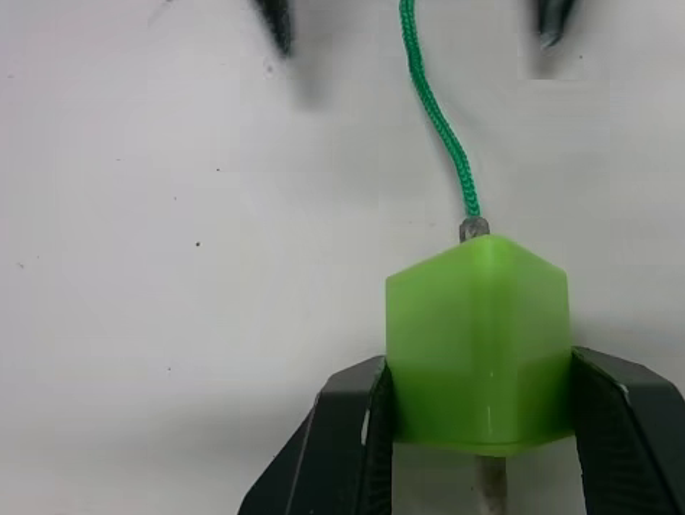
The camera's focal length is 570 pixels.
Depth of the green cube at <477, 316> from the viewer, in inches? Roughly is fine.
3 in
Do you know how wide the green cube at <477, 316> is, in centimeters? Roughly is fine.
3 cm
